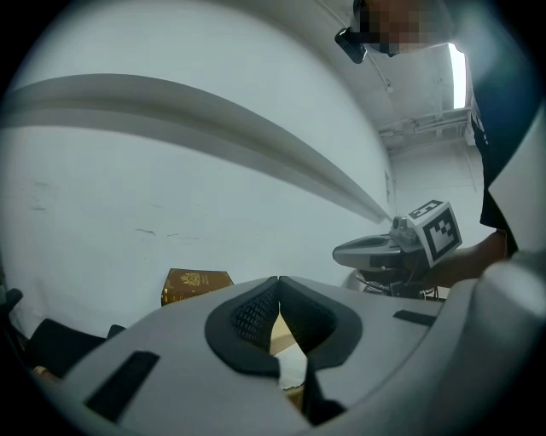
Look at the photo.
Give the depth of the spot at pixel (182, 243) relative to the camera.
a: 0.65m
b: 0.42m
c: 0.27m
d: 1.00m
b
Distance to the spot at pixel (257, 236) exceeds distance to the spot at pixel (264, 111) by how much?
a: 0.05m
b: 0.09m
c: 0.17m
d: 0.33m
c
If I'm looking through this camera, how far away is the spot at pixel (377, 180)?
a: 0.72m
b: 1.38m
b
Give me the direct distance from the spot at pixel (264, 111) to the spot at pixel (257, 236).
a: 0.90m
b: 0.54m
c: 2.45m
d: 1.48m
b
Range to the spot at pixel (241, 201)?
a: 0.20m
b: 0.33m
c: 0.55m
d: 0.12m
c
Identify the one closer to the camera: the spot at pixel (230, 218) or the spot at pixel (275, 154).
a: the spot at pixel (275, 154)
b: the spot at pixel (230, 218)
b
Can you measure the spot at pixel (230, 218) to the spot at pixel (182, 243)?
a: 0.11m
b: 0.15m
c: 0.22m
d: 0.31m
c
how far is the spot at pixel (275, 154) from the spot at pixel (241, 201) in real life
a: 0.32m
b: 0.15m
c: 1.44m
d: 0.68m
a
